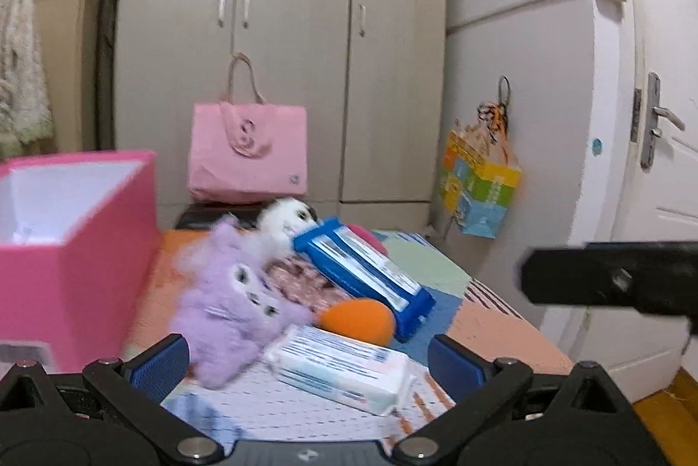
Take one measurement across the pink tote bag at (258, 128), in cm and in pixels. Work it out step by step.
True size: about 31.4 cm
Endpoints: (192, 128), (306, 128)
Size in pixels = 306 - 192 = 114 px
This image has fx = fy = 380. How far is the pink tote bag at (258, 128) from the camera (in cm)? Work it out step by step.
Distance = focal length * true size / size in pixels = 380 * 31.4 / 114 = 104.7 cm
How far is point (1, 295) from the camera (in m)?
0.142
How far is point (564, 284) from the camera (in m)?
0.114
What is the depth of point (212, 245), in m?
0.276
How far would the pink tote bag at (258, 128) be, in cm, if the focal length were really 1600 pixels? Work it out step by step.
Distance = focal length * true size / size in pixels = 1600 * 31.4 / 114 = 440.7 cm
